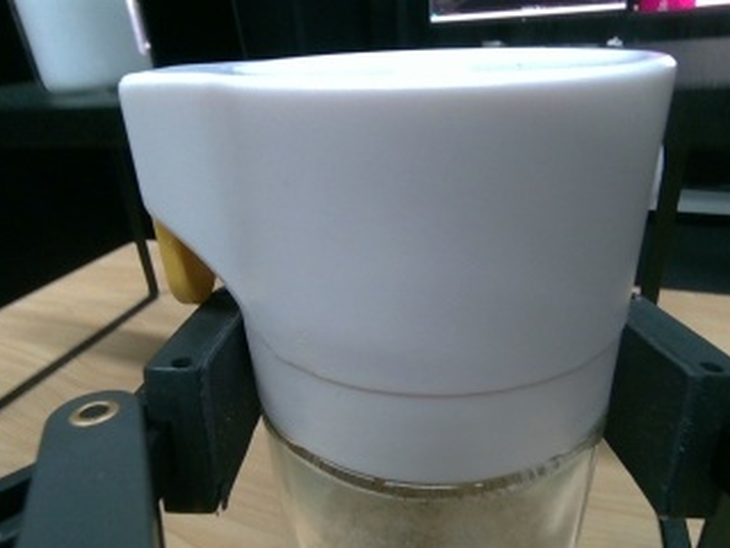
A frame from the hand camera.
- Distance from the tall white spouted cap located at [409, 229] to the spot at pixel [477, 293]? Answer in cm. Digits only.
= 1.1
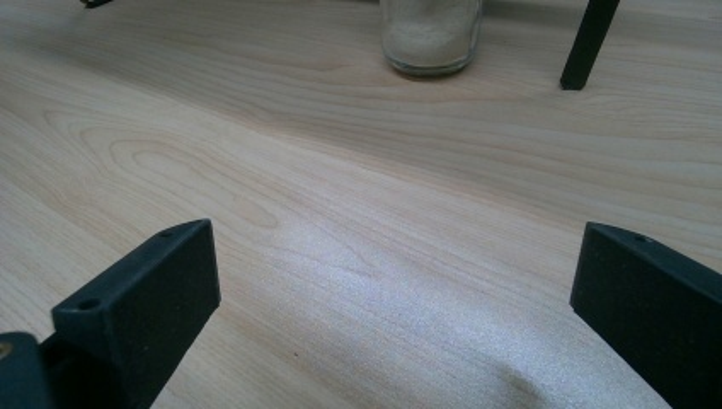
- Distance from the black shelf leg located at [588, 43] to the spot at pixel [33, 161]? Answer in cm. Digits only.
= 45.9
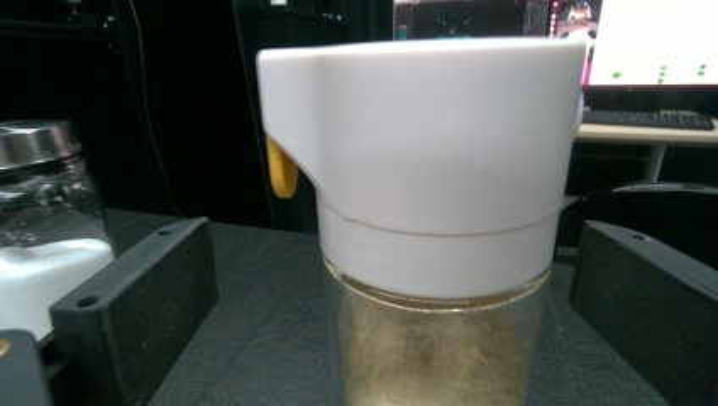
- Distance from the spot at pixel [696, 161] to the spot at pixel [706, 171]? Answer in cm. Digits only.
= 6.9
